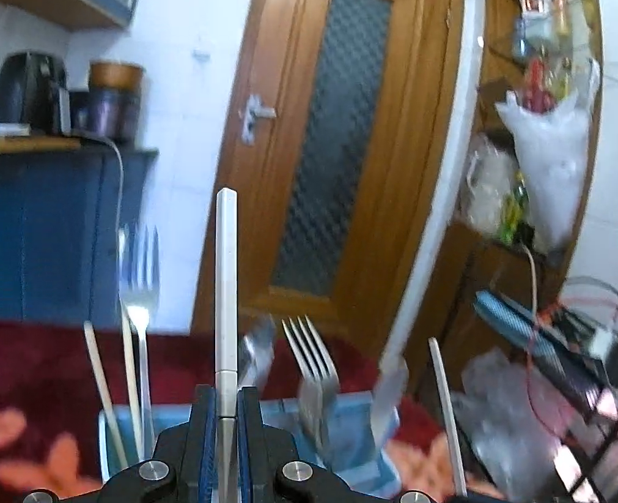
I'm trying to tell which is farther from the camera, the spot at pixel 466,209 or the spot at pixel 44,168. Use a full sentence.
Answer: Of the spot at pixel 466,209 and the spot at pixel 44,168, the more remote from the camera is the spot at pixel 466,209.
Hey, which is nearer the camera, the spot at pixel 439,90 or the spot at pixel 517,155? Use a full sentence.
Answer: Between the spot at pixel 439,90 and the spot at pixel 517,155, the one that comes first in depth is the spot at pixel 517,155.
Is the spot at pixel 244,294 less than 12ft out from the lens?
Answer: Yes.
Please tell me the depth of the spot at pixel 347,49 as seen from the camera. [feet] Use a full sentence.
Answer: The distance between the lens and the spot at pixel 347,49 is 4.3ft.
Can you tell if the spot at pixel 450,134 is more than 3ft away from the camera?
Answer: Yes.
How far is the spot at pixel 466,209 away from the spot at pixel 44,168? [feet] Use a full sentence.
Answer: Measured in 3D, the distance from the spot at pixel 466,209 to the spot at pixel 44,168 is 4.3ft.
